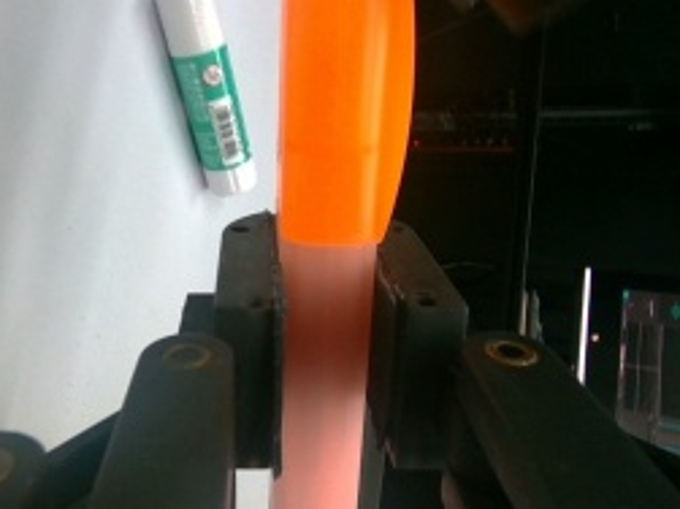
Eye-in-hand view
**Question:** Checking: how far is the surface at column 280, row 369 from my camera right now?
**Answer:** 8.1 cm

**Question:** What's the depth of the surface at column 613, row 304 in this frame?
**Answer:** 151.2 cm

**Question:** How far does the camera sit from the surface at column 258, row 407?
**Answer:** 8.1 cm

